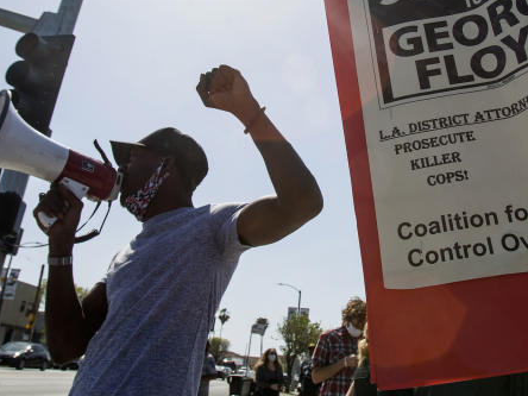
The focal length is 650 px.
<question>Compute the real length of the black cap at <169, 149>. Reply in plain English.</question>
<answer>Based on the photo, the length of the black cap at <169, 149> is estimated at 0.27 metres.</answer>
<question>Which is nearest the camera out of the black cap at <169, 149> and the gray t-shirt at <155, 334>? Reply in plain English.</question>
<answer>Comparing the black cap at <169, 149> with the gray t-shirt at <155, 334>, the nearer to the camera is the gray t-shirt.</answer>
